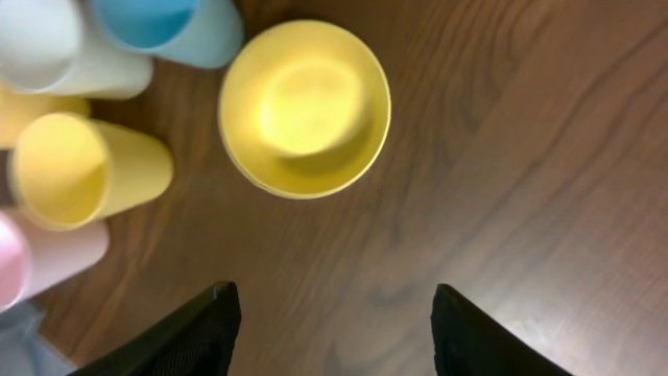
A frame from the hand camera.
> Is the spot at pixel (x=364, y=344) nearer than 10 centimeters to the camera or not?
no
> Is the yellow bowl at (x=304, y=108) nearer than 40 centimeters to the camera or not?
yes
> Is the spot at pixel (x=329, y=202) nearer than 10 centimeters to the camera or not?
no
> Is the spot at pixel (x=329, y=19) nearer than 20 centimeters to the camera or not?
no
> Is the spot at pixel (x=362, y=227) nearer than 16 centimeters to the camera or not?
no
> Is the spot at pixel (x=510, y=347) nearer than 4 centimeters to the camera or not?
no
